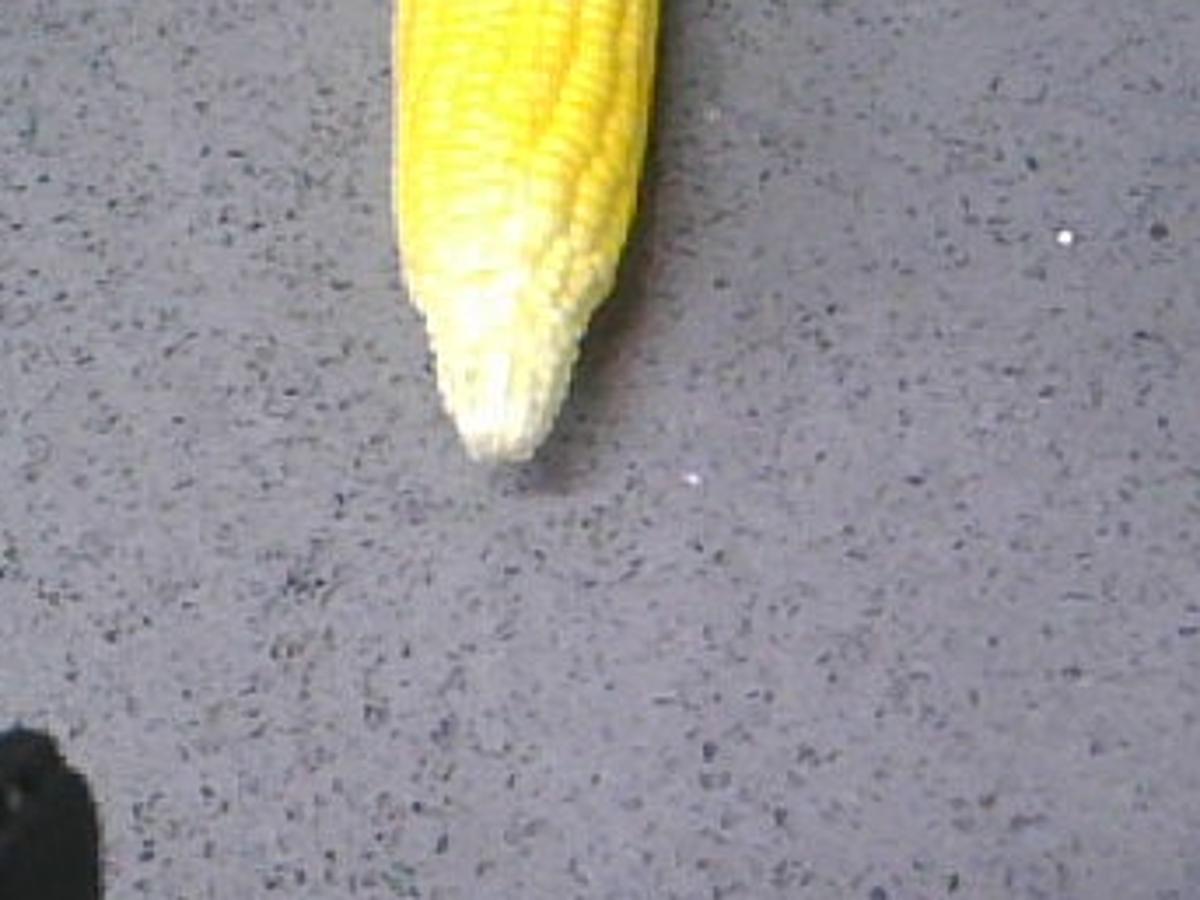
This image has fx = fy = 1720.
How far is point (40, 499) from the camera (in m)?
0.294
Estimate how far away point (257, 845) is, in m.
0.261
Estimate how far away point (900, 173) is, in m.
0.332
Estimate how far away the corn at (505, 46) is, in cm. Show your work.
True size ≈ 4.6 cm
Edges: (392, 39), (650, 56)
Apparent size = √((650 − 392)² + (56 − 39)²) = 259 px
Distance = focal length × true size / apparent size = 1720 × 4.6 / 259 = 30.5 cm
